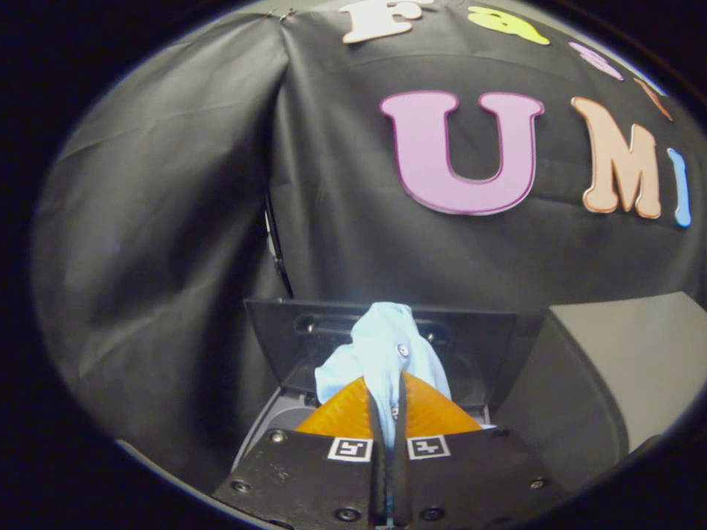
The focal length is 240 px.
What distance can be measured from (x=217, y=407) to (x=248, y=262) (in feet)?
1.117

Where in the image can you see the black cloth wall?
(171, 222)

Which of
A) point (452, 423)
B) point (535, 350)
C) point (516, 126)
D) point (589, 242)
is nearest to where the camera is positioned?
point (452, 423)

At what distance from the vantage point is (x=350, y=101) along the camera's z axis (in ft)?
1.302

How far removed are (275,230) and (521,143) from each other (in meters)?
0.514

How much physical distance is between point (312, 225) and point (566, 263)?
542 millimetres

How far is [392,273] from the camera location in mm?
537

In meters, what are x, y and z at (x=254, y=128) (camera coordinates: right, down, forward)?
(-0.197, -0.290, 0.355)

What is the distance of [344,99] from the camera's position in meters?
0.398

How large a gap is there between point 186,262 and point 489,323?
44.2 cm

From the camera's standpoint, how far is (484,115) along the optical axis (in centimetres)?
31.2

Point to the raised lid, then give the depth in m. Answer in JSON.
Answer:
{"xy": [327, 338], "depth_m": 0.302}

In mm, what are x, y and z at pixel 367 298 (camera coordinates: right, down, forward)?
(32, 93, 585)

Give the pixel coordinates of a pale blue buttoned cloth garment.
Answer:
(386, 350)

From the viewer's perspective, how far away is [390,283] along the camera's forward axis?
548 mm

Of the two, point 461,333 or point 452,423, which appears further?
point 461,333

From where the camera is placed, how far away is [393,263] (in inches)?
20.66

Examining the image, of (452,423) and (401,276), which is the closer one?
(452,423)

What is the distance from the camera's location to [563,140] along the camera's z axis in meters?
0.261

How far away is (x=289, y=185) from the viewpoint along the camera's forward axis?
42.6cm
